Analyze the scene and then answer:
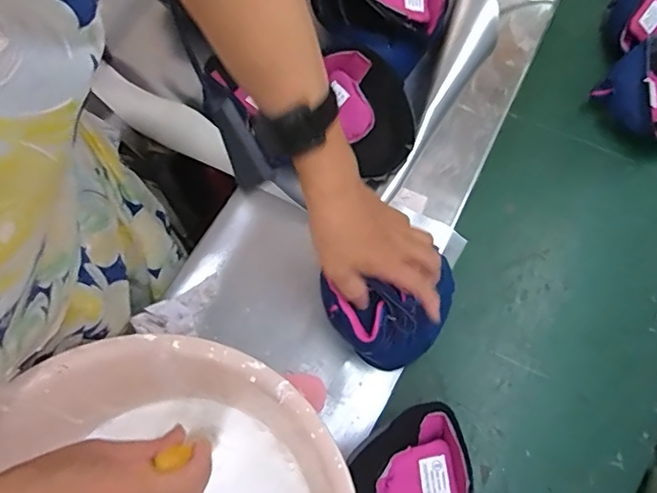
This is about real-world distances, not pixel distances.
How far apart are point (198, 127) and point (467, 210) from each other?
316mm

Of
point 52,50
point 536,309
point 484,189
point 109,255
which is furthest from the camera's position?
point 484,189

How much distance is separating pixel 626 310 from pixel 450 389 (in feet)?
0.749

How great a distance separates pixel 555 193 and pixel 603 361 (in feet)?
0.694

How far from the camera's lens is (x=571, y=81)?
72.2 cm

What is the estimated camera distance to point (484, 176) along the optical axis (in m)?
0.649

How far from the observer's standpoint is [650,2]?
70.1cm

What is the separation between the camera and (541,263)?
0.603 m

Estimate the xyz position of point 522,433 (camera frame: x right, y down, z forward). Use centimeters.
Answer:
(19.8, 19.1, 52.5)

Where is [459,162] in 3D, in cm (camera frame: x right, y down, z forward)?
(15.6, -9.9, 63.2)

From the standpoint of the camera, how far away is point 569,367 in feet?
1.815

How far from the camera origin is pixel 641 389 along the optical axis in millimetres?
547

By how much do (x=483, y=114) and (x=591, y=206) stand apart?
0.177 m

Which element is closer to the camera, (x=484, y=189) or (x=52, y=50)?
(x=52, y=50)

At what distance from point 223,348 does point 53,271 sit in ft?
0.471

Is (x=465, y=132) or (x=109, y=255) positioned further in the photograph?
(x=465, y=132)

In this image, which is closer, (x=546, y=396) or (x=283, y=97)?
(x=283, y=97)

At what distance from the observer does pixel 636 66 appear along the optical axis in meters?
0.654

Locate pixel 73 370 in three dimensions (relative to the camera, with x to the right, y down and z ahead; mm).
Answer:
(-192, 95, 427)

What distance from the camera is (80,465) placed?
0.339 meters

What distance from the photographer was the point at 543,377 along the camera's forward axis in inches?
21.62

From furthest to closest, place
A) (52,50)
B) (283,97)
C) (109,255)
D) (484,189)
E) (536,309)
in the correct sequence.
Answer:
(484,189) > (536,309) > (109,255) > (283,97) > (52,50)

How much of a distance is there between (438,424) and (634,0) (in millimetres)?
645
